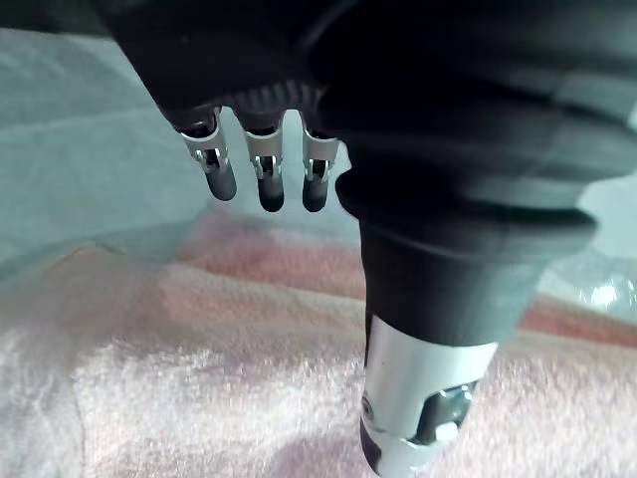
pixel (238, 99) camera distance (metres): 0.082
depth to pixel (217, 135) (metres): 0.134
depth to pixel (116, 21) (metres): 0.065
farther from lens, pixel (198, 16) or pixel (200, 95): pixel (200, 95)
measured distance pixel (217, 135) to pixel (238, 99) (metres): 0.058
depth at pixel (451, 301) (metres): 0.063
